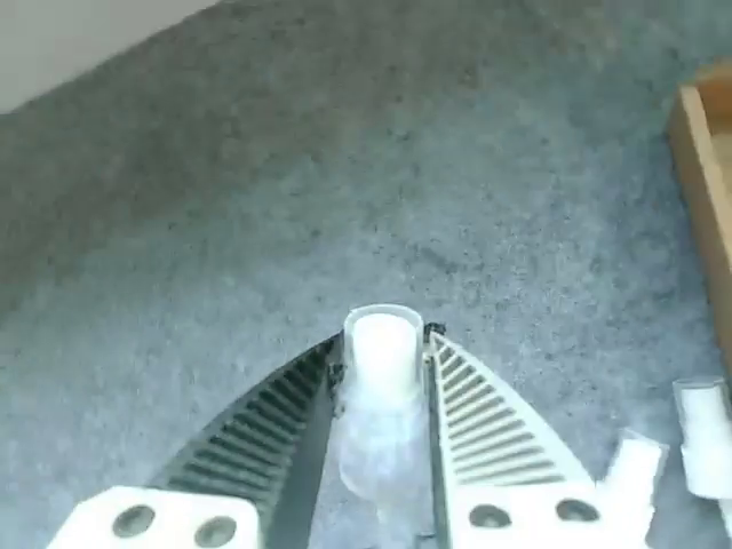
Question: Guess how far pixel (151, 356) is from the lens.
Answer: 0.30m

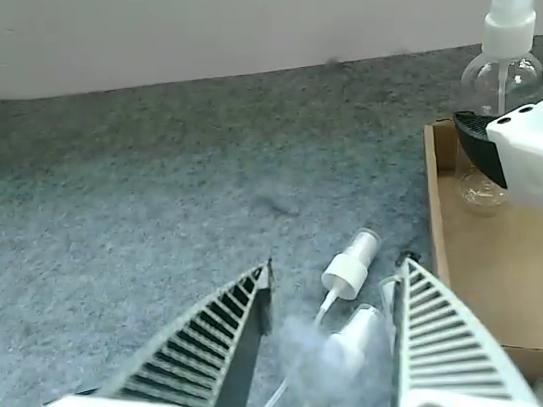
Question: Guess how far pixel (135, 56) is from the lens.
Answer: 0.46m

